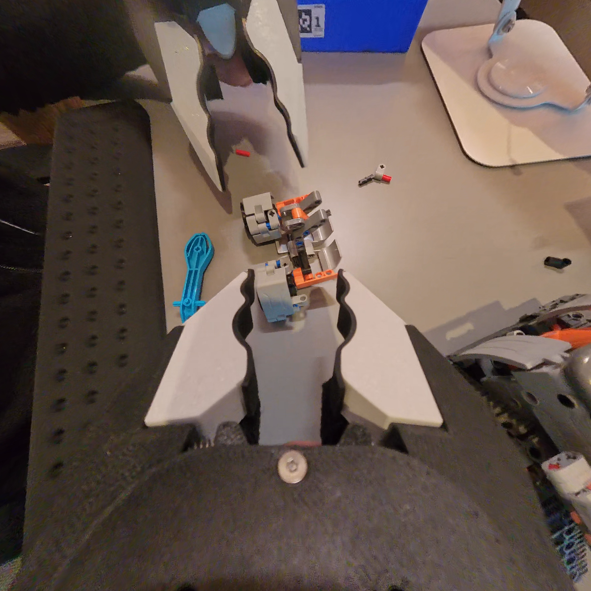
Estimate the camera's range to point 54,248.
From the viewpoint of this photo, point 54,248 is 9.0in away.
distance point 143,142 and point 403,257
The segment joining point 143,142 and point 403,257 has a length of 12.1in.
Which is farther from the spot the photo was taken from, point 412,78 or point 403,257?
Checking point 412,78 against point 403,257, the farther from the camera turns out to be point 412,78.
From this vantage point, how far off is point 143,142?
The distance from the camera to point 143,142 is 11.0in.
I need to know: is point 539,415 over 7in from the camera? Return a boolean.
false
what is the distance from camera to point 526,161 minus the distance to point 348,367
Subtracting the depth of point 348,367 from that of point 526,161 gives 7.1in.
